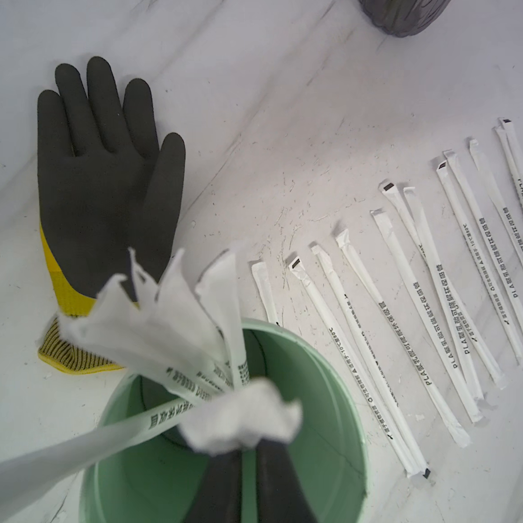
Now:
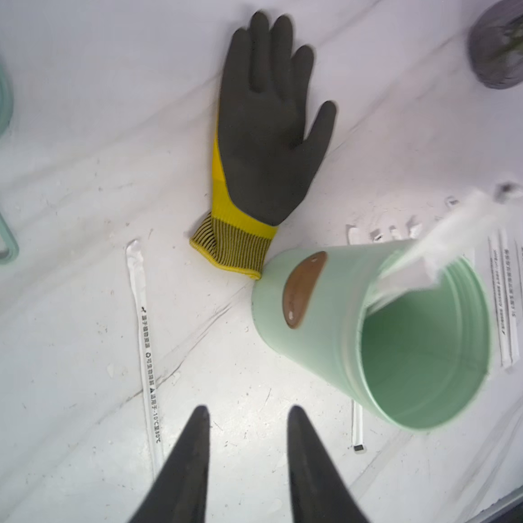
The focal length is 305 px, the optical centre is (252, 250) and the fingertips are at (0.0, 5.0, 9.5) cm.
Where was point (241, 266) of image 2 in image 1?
[105, 363]
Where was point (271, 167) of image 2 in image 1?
[126, 231]
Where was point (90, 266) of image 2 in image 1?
out of view
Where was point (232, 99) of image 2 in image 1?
[49, 175]
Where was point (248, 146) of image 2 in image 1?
[86, 219]
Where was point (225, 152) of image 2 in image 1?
[53, 238]
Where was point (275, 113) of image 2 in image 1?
[112, 170]
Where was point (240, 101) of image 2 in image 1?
[60, 173]
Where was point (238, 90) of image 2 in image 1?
[54, 162]
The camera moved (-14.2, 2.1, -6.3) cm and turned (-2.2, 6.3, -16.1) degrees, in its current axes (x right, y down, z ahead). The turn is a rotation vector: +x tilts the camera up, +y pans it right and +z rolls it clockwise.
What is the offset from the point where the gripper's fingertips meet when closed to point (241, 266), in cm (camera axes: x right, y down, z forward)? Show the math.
Match in image 1: (105, 363)
Lens distortion: small
With the camera's turn undone = (105, 363) rotated by (2.2, -6.3, 16.1) degrees = (37, 305)
Disparity in x = 37 - 241 = -204 px
Pixels from centre = 37 - 252 = -215 px
Depth = (focal length * move right - pixels from centre * move ahead) / disparity = (305 * (-14.2) - (-215) * (-6.3)) / (-204) = (-4331 - 1354.5) / (-204) = -5685.5 / (-204) = 27.9 cm
Right of the camera = (x - centre x) * depth / focal length = (241 - 252) * 27.9 / 305 = -1.0 cm
Down from the camera = (y - centre y) * depth / focal length = (266 - 250) * 27.9 / 305 = 1.5 cm
Offset = (right, down, depth) - fingertips = (-1.0, 1.5, 27.9) - (0.0, 5.0, 9.5) = (-1.0, -3.5, 18.4) cm
Is that point where the fingertips would close? no
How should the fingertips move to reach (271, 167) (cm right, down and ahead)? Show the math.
Match in image 1: (126, 231)
Lens distortion: small
With the camera's turn undone = (126, 231) rotated by (2.2, -6.3, 16.1) degrees = (97, 177)
Disparity in x = 97 - 271 = -174 px
Pixels from centre = 97 - 252 = -155 px
Depth = (focal length * move right - pixels from centre * move ahead) / disparity = (305 * (-14.2) - (-155) * (-6.3)) / (-174) = (-4331 - 976.5) / (-174) = -5307.5 / (-174) = 30.5 cm
Right of the camera ≈ 1.9 cm
Down from the camera ≈ -7.7 cm
Offset = (right, down, depth) - fingertips = (1.9, -7.7, 30.5) - (0.0, 5.0, 9.5) = (1.9, -12.7, 21.0) cm
Is that point where the fingertips would close? no
